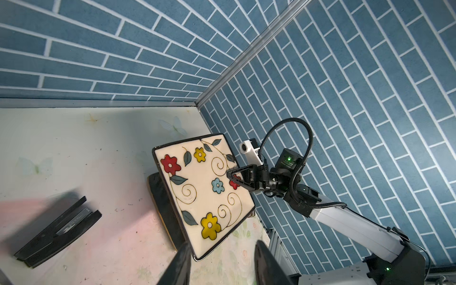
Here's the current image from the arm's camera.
**Question:** In order to align with the black stapler, should the arm translate left or right?
**Answer:** Looks like left.

**Question:** how far in front of the tool tip is the black stapler, along the approach
(Unit: millimeters)
**Answer:** Close to 123 millimeters.

**Question:** Left or right: which way must the jaws travel to line up with the flowered square plate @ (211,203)?
**Answer:** The answer is left.

**Question:** Compute the distance along the gripper's forward axis from the finger tips to the flowered square plate. (Unit: millimeters)
**Answer:** 208 millimeters forward.

